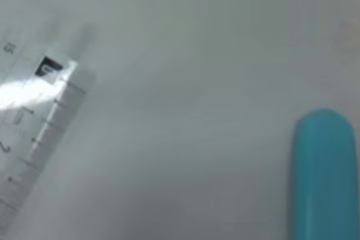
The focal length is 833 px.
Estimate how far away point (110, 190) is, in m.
0.201
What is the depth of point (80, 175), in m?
0.201
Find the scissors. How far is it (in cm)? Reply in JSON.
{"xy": [323, 211], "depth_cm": 19.8}
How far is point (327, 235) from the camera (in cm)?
19.7
